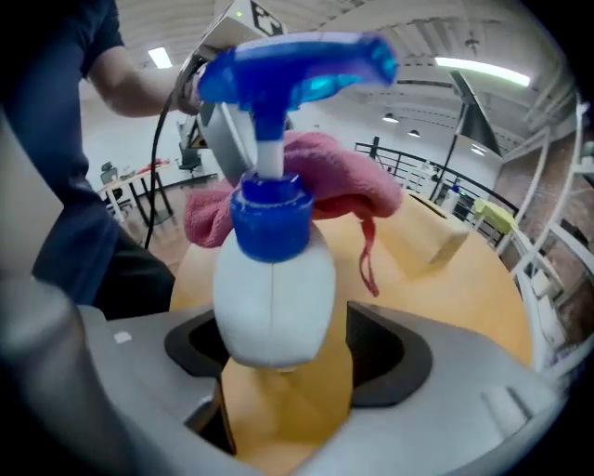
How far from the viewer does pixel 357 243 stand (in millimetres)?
284

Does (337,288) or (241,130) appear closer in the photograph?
(241,130)

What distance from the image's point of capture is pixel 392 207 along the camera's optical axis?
7.3cm

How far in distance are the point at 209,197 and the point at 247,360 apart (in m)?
0.112

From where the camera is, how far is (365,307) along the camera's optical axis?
0.232ft

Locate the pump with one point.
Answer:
(277, 66)

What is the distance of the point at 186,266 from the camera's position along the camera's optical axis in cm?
22.1

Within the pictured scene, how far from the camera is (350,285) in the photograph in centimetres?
20.2

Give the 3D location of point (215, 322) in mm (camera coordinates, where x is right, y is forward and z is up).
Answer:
(-38, 56, -43)

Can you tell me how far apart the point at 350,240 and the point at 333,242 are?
0.040m

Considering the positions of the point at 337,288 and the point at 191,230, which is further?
the point at 337,288

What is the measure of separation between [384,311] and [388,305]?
0.515ft

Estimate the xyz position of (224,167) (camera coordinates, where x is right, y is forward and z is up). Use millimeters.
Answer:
(-54, 94, 49)

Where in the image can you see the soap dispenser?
(274, 288)

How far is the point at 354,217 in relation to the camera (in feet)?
1.225

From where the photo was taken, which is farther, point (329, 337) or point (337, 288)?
point (337, 288)

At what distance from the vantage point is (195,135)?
0.408ft

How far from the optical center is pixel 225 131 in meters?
0.077

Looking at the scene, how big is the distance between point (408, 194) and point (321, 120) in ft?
14.915
